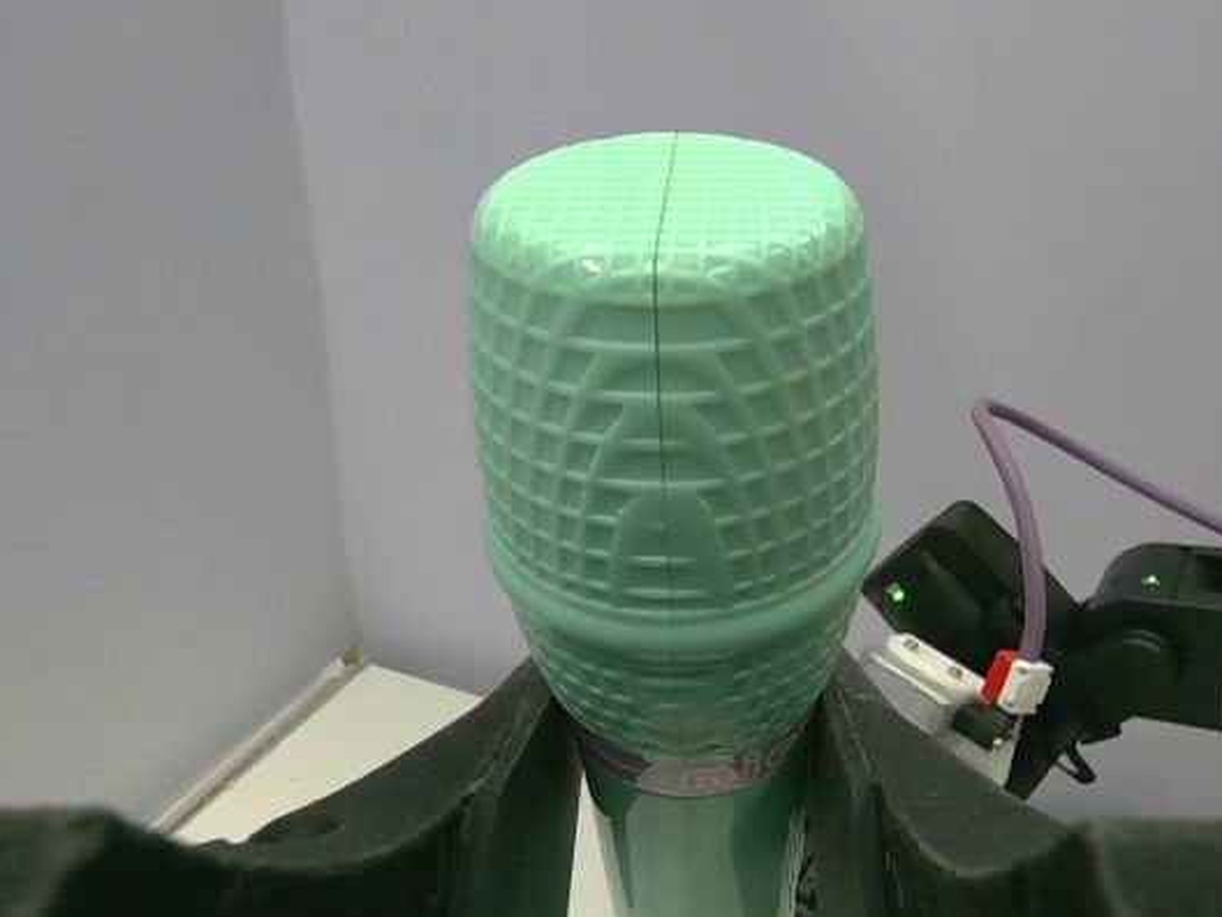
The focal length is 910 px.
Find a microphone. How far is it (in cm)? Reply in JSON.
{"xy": [674, 339], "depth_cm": 7.8}
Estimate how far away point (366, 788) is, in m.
0.09
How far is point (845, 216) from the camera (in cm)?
8.6
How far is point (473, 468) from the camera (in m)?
0.78
